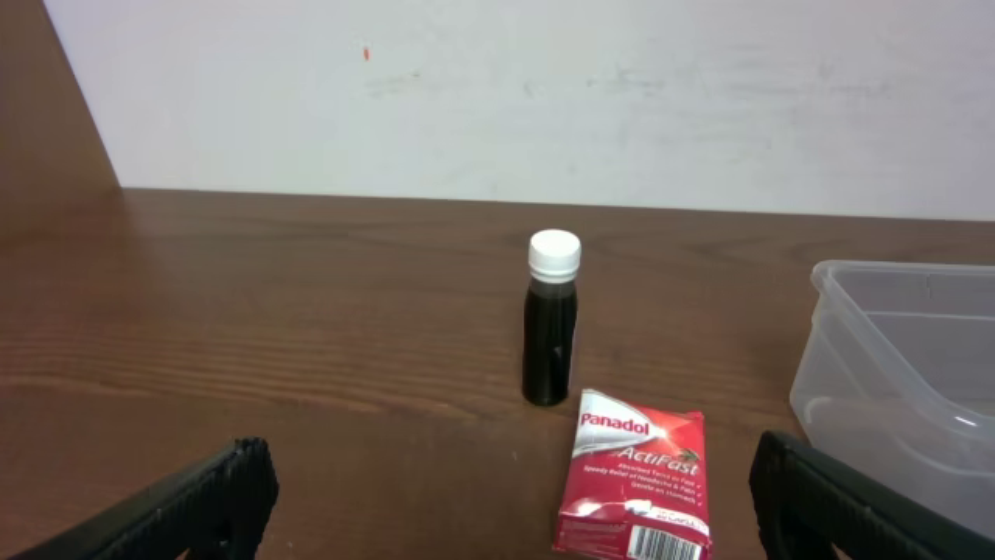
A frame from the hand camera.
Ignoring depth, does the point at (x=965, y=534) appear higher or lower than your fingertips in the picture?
Lower.
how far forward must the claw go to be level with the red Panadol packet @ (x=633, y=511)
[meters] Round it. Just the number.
0.09
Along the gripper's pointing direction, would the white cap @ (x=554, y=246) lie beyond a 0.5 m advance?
No.
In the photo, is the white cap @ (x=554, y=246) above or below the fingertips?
Above.
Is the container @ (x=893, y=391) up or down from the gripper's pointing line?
down
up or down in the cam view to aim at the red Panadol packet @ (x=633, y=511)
down
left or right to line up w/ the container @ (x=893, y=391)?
right
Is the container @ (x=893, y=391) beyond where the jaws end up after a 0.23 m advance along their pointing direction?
No.
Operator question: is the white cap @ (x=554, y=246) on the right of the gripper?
Yes.
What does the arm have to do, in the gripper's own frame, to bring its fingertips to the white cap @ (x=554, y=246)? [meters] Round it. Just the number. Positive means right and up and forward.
[0.03, -0.04, 0.20]
